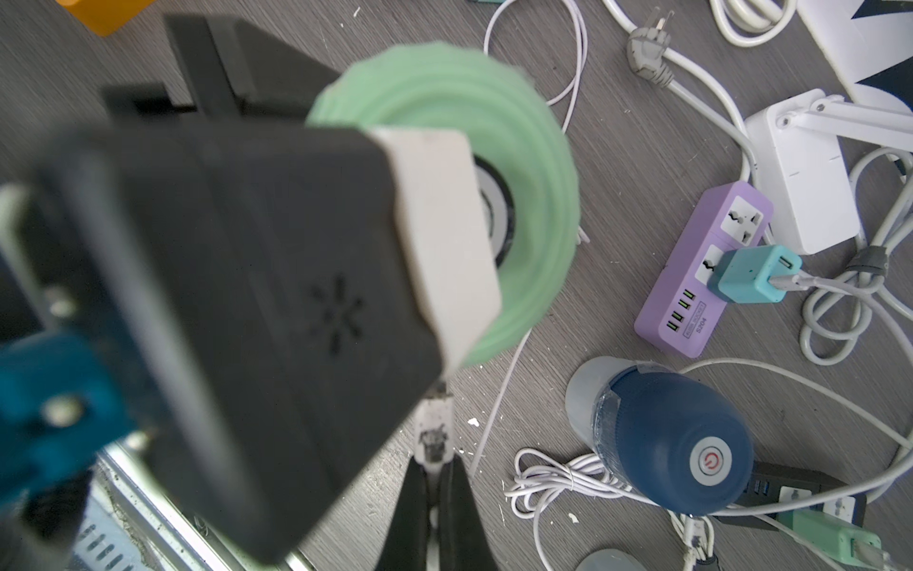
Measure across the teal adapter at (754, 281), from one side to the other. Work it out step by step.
Physical size ≈ 4.4 cm
Opposite edges: (753, 247), (756, 303)
Apparent size = sqrt((756 - 753)^2 + (303 - 247)^2) = 56 px
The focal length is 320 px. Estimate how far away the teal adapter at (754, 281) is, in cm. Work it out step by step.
Distance = focal length * physical size / apparent size = 320 * 4.4 / 56 = 25.1 cm
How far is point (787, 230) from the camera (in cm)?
31.4
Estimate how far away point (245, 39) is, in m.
0.083
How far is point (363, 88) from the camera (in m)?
0.068
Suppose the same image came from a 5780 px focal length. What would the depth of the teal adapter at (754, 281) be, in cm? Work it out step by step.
Distance = focal length * physical size / apparent size = 5780 * 4.4 / 56 = 454.1 cm
